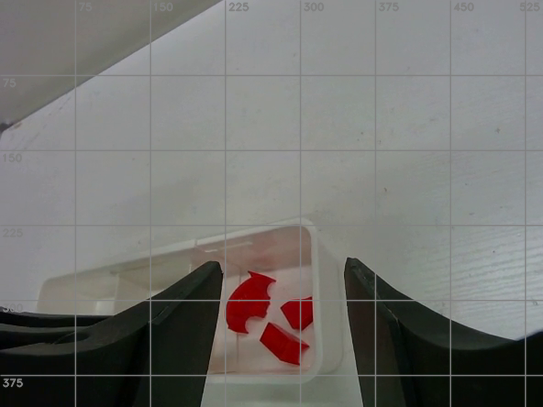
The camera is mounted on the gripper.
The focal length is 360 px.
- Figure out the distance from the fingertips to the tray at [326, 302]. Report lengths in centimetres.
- approximately 8.2 centimetres
